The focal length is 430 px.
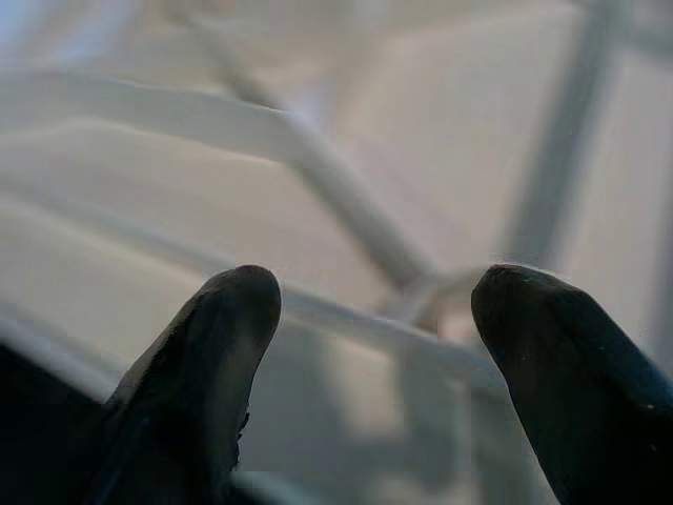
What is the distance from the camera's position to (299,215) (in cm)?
15.0

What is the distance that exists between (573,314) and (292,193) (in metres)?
0.106

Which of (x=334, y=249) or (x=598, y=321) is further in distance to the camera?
(x=334, y=249)

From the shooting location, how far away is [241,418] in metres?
0.083

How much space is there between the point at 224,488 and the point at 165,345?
0.083ft

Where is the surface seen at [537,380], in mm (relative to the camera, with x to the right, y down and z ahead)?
(35, 23, 76)

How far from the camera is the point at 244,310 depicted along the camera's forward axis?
8.2 centimetres

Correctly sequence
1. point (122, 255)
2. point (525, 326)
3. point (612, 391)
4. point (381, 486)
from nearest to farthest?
1. point (612, 391)
2. point (525, 326)
3. point (381, 486)
4. point (122, 255)

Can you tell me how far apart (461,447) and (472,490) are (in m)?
0.010

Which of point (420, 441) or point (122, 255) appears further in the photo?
point (122, 255)

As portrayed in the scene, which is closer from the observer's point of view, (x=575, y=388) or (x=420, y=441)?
(x=575, y=388)

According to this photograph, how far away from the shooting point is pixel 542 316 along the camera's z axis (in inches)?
2.97

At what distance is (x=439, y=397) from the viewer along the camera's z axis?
0.111 m

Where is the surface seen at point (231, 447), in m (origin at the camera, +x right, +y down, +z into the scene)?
(-0.019, 0.034, 0.074)

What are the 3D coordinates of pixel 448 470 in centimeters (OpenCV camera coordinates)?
(2.7, 5.4, 10.5)

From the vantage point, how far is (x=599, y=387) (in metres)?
0.061

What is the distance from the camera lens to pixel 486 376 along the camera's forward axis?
0.109 metres

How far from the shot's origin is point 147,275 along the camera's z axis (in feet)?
0.500

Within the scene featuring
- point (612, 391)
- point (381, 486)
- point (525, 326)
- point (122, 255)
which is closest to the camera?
point (612, 391)

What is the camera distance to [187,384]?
0.063 meters

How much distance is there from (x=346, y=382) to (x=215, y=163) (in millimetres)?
102

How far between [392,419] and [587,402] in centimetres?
6.2
